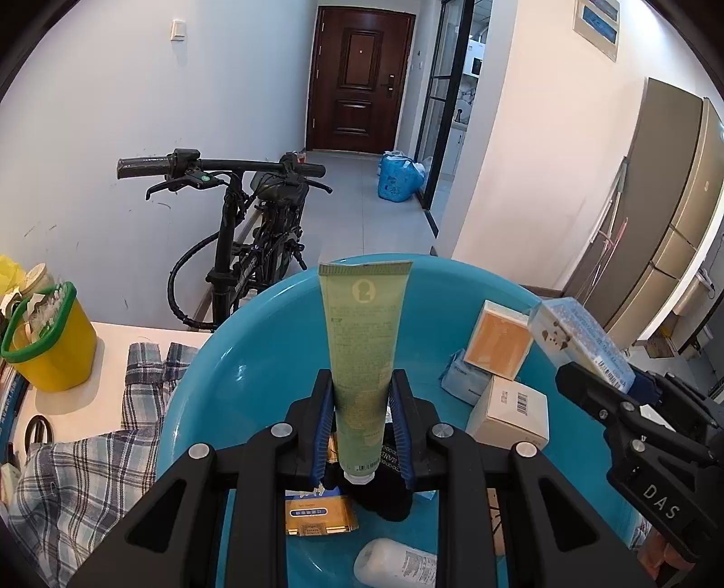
Input: How much more distant from the viewpoint is the blue basin at [254, 344] than the green tube at [364, 358] (centimeters)? Answer in a sentence.
Output: Along the viewing axis, the blue basin at [254, 344] lies beyond the green tube at [364, 358] by 7.3 centimeters.
Input: Looking at this photo, what's the depth of point [305, 128] (centimeters)? Answer in a sentence.
Output: From the viewpoint of this photo, point [305, 128] is 301.7 centimeters away.
Input: The pack at [584, 339] — depth (centimeters)? Answer in a sentence.
Output: Along the camera's viewing axis, the pack at [584, 339] is 11.4 centimeters out.
Input: The gold packet at [317, 516] is how far from the camera (centimeters)? Answer in a sentence.
Output: In this image, the depth of the gold packet at [317, 516] is roughly 14.3 centimeters.
Input: How far away from the viewer does point [302, 304] sit (centimeters)? Answer in a sentence.
Output: In this image, the depth of point [302, 304] is roughly 20.2 centimeters.
Input: Compared with point [130, 299], is point [553, 497] farther from the camera? (yes/no)
Output: no
